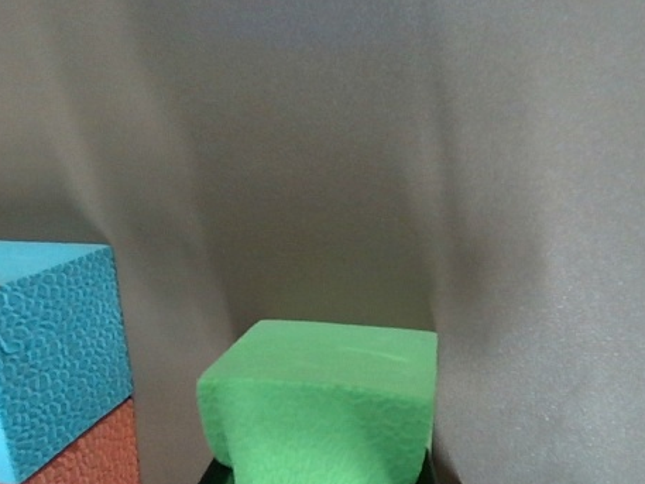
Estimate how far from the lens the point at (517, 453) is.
7.0 inches
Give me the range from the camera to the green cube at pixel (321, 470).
5.2 inches
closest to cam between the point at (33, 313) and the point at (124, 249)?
the point at (33, 313)
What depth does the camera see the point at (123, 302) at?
8.0 inches
